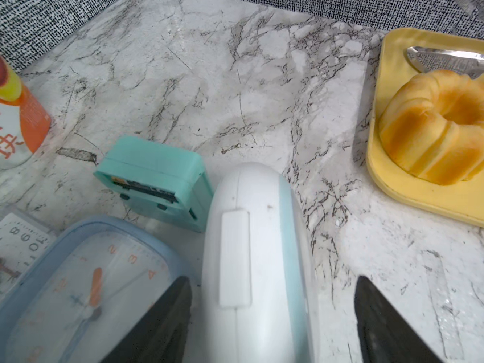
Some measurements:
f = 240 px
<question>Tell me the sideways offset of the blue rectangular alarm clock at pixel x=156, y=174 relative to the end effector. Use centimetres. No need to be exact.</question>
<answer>6 centimetres left</answer>
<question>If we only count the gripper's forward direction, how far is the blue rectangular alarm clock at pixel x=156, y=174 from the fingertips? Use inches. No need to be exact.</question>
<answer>2 inches</answer>
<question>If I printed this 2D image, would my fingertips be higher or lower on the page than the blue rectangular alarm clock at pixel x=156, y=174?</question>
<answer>lower</answer>
